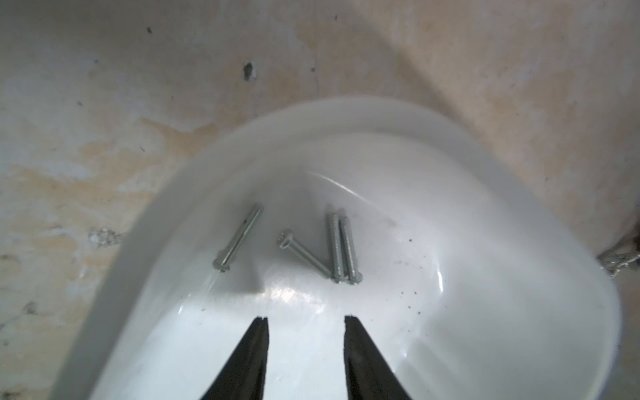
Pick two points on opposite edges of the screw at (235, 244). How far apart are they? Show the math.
True span: about 3.4 cm
Edges: (218, 269), (262, 207)
Span in the image = sqrt((262 - 218)^2 + (269 - 207)^2) = 76 px
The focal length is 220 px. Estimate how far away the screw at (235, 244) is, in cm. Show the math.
Distance = focal length * true span / span in the image = 220 * 3.4 / 76 = 9.8 cm
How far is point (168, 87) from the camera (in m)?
0.086
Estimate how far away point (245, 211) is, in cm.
10.0
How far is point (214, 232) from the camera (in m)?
0.100
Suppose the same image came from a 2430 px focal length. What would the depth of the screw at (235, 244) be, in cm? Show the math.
Distance = focal length * true span / span in the image = 2430 * 3.4 / 76 = 108.7 cm
